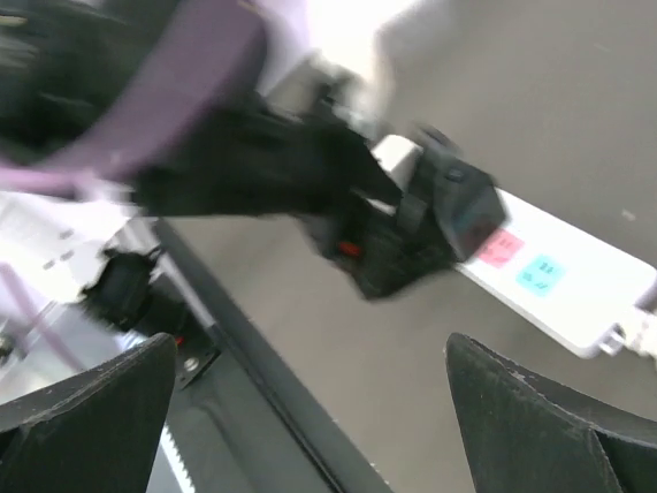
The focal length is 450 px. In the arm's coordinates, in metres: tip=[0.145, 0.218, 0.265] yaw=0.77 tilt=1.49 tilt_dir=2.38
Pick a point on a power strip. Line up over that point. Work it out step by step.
Power strip: pixel (573, 285)
Where the gripper would land: (480, 477)
Gap right in the image ≈ 0.101 m
Gap up in the image ≈ 0.118 m
Image right, in the arm's axes = (cos(yaw), sin(yaw)) = (cos(0.77), sin(0.77)) = (0.718, 0.696)
Image up, in the arm's axes = (-sin(yaw), cos(yaw)) = (-0.696, 0.718)
Move = gap right × image right + gap up × image up = 0.101 × (0.718, 0.696) + 0.118 × (-0.696, 0.718) = (-0.010, 0.155) m
Target = tip + move = (0.145, 0.218) + (-0.010, 0.155) = (0.135, 0.373) m
Distance to move = √((-0.010)² + 0.155²) = 0.155 m
Lined up before the move (within 0.02 m)? 0.155 ≥ 0.02, so no
